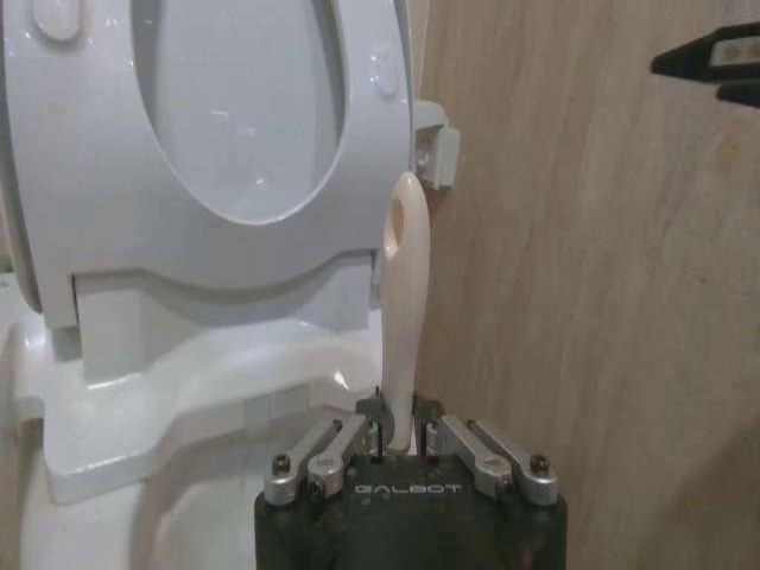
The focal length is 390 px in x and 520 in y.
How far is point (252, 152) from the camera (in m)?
0.461
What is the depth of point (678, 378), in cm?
52.5
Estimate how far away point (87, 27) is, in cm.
31.2
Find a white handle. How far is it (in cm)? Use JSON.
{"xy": [407, 226], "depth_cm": 18.1}
